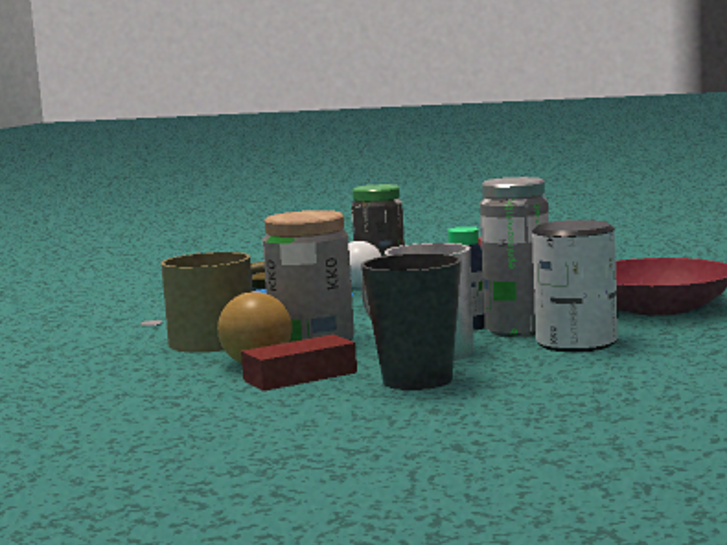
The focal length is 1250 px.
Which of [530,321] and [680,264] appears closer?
[530,321]

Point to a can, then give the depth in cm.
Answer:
(575,286), 109.6 cm

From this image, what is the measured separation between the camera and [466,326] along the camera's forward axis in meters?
1.114

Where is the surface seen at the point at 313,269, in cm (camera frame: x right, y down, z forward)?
(-4.6, -0.3, 115.5)

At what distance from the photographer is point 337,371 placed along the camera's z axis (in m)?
1.079

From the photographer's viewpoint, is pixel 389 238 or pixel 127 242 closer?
pixel 389 238

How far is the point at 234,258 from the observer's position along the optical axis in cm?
125.8

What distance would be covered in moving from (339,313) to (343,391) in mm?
153

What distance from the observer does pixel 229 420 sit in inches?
38.18

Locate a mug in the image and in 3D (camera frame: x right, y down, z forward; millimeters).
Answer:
(203, 295), at (-152, 22, 1188)

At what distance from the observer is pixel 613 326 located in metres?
1.119

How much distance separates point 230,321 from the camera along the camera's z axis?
1.106 meters

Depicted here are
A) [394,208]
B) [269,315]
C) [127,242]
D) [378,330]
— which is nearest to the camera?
[378,330]

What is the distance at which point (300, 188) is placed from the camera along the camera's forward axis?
2576 millimetres

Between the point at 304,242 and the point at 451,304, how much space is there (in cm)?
19.2

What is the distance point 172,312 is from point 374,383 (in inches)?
10.06

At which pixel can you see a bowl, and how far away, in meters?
(669,275), 1.322 meters

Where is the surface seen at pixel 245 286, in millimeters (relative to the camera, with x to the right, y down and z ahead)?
(-114, 13, 1212)

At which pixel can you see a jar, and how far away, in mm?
[310, 271], 1155 mm

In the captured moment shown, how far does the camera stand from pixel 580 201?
2.120 metres

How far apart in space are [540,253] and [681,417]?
0.250m
